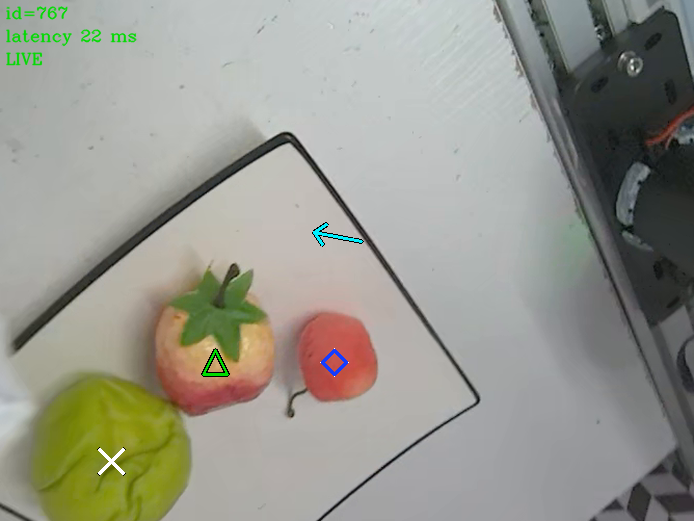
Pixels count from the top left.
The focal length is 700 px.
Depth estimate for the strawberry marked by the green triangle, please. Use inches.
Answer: 12.4 inches
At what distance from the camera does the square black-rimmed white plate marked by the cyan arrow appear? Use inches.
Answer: 13.6 inches
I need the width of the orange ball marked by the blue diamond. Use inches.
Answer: 1.6 inches
